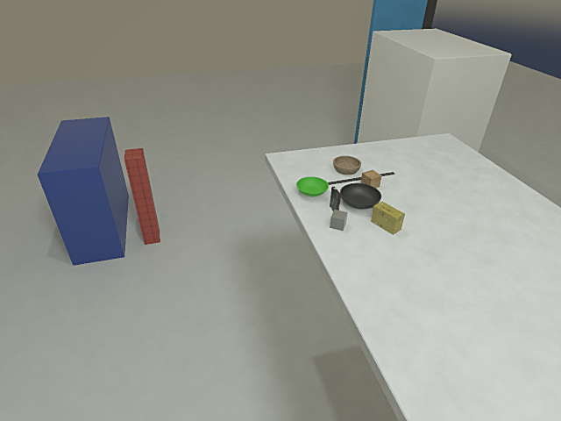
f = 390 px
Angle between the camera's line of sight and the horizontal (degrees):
35°
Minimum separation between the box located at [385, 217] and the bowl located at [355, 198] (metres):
0.020m
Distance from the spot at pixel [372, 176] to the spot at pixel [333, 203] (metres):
0.159m
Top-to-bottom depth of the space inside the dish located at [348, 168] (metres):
0.018m
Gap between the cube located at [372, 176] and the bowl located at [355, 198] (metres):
0.018m
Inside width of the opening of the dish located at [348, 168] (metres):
0.072m
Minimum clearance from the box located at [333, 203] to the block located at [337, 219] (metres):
0.022m
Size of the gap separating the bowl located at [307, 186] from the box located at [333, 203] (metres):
0.034m
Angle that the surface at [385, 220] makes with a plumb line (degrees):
0°
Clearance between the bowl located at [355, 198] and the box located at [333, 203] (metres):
0.020m
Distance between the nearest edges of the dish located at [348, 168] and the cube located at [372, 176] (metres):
0.043m
